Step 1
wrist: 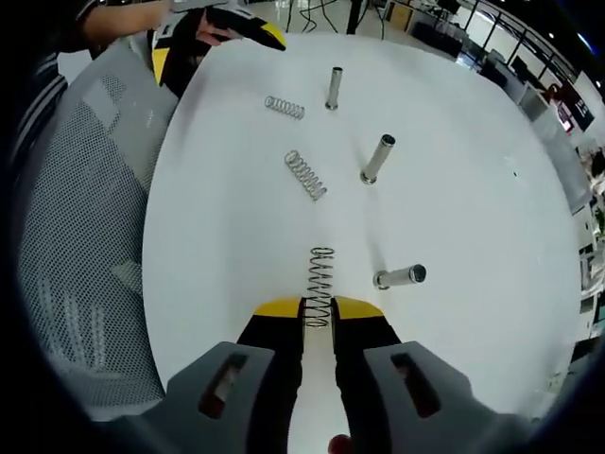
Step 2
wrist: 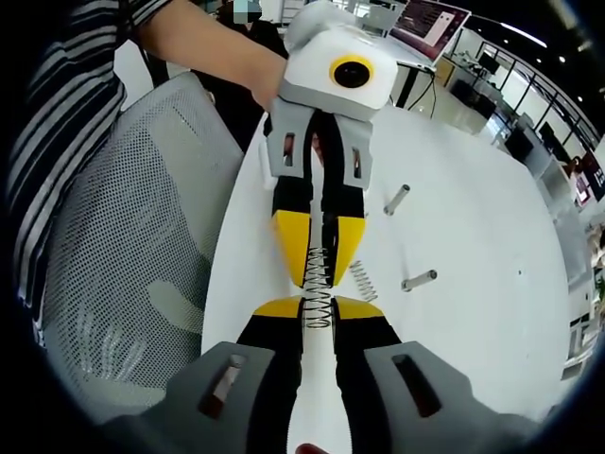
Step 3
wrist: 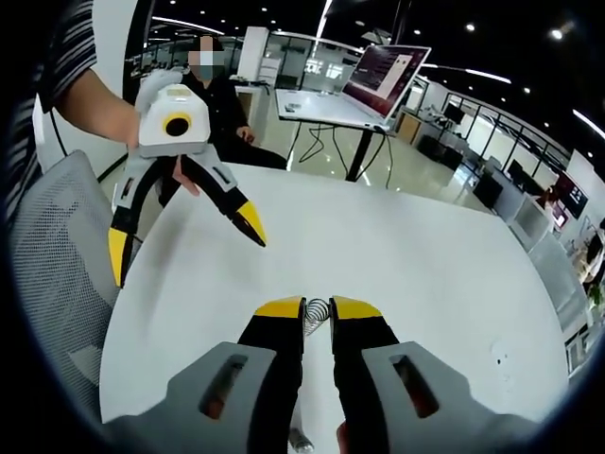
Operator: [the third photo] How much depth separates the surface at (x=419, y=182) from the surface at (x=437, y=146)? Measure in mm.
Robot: 1202
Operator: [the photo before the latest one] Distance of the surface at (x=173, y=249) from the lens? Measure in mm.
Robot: 193
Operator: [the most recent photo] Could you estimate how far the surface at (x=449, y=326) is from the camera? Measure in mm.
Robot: 233
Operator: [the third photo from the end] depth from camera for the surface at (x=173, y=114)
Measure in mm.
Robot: 237
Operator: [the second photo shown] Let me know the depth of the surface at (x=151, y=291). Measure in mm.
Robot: 157
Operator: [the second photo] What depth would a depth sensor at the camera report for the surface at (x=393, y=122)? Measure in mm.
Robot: 459
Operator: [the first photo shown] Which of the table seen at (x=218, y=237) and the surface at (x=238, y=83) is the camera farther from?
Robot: surface at (x=238, y=83)
